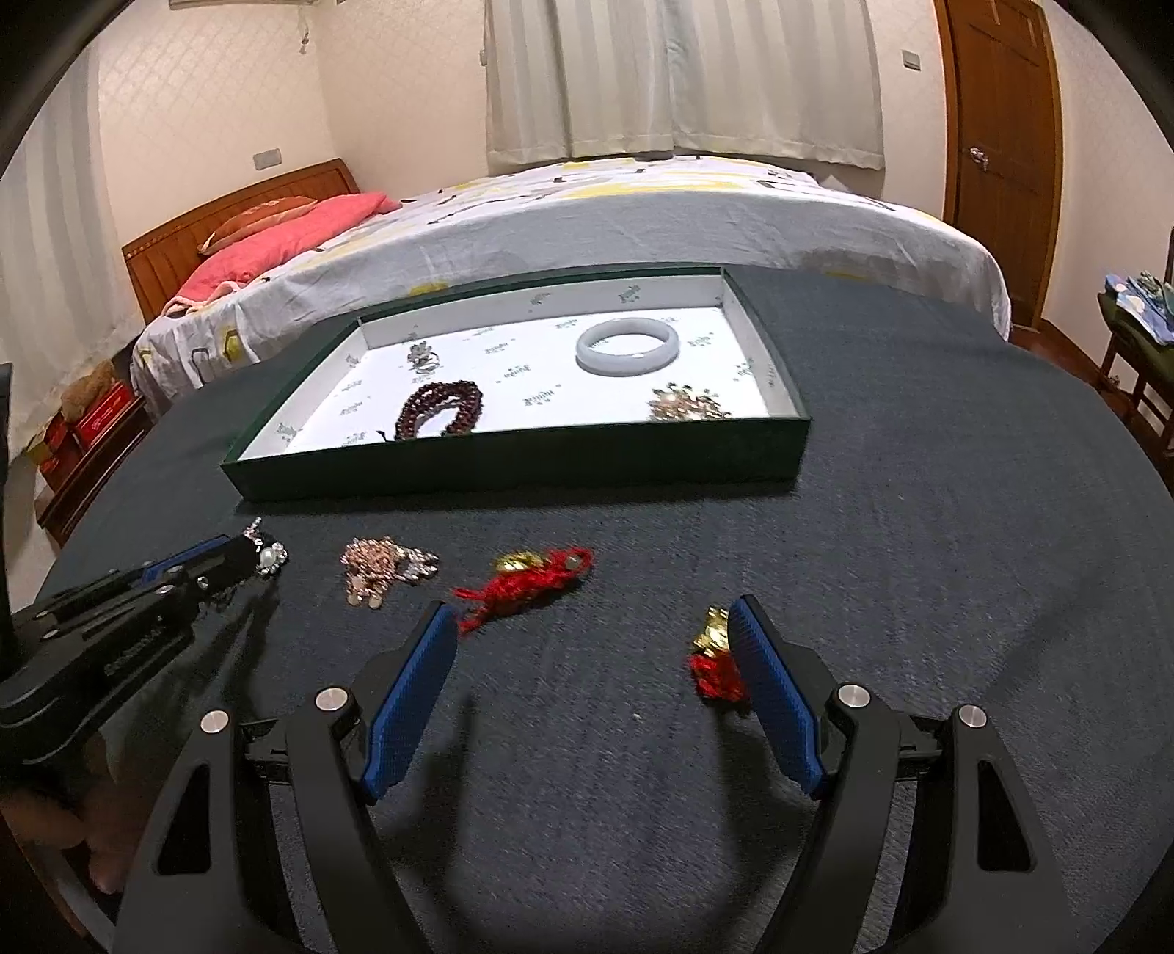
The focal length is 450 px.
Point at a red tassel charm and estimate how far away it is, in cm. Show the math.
Location: (527, 574)
Edge pixels: (475, 600), (585, 548)
Size in the image = √((585 − 475)² + (600 − 548)²) = 122 px
Actual size ≈ 4.6 cm
Distance = focal length × actual size ÷ size in the image = 450 × 4.6 ÷ 122 = 17.0 cm
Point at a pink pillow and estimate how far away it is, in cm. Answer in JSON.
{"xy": [295, 236], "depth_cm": 99.3}
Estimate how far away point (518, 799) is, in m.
0.110
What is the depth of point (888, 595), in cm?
14.0
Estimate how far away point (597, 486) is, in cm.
19.8
